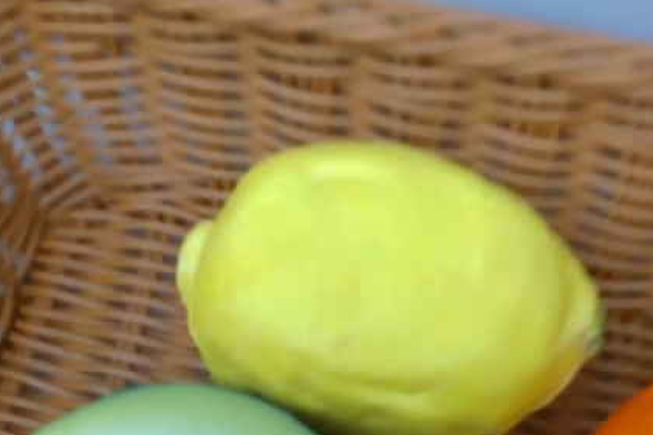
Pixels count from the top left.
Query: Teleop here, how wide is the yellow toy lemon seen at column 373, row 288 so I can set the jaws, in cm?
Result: 7.6 centimeters
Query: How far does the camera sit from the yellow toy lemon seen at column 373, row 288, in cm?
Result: 17.1 centimeters
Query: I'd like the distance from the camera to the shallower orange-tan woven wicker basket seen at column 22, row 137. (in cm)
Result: 22.9 centimeters
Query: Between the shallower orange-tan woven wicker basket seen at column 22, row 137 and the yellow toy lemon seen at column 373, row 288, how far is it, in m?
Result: 0.106 meters
